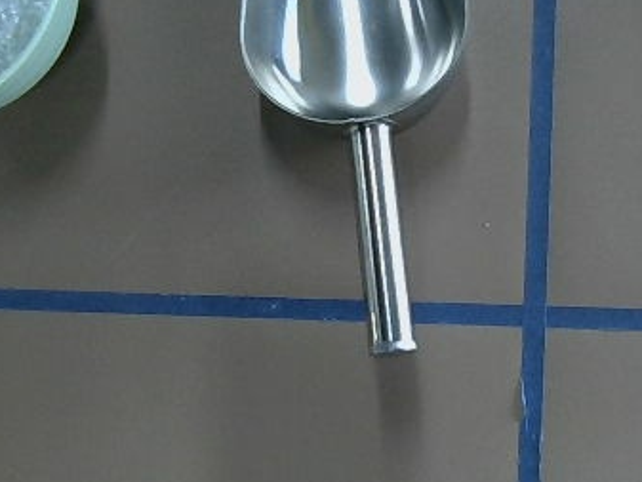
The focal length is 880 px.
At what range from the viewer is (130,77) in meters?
0.434

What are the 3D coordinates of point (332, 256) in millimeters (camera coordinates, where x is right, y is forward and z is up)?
(5, 405, -7)

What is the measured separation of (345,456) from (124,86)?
7.97 inches

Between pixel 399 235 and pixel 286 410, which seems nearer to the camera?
pixel 399 235

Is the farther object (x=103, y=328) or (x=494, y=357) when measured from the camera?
(x=103, y=328)

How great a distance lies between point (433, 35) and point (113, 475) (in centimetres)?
24.5

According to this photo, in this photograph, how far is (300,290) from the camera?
1.334 feet

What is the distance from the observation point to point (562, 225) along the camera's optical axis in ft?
1.270

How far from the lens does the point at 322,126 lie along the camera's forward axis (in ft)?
1.234

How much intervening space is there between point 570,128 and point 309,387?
167 millimetres

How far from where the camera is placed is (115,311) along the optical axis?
42.2 centimetres

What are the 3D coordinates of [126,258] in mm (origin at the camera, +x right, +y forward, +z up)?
(-90, 424, -8)

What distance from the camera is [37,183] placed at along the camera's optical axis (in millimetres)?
436

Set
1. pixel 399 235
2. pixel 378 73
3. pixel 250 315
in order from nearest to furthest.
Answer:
1. pixel 399 235
2. pixel 378 73
3. pixel 250 315

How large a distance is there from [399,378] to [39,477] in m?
0.173

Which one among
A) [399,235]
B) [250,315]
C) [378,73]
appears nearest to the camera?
[399,235]

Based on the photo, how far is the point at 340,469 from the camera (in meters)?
0.394

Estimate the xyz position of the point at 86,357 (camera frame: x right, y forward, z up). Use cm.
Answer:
(-10.8, 42.2, -5.4)

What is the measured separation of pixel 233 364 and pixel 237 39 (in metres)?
0.153

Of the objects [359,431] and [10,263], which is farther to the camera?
[10,263]

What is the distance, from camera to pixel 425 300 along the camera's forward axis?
39.5cm

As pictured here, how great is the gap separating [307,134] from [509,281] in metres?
0.116

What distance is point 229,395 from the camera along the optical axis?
407mm
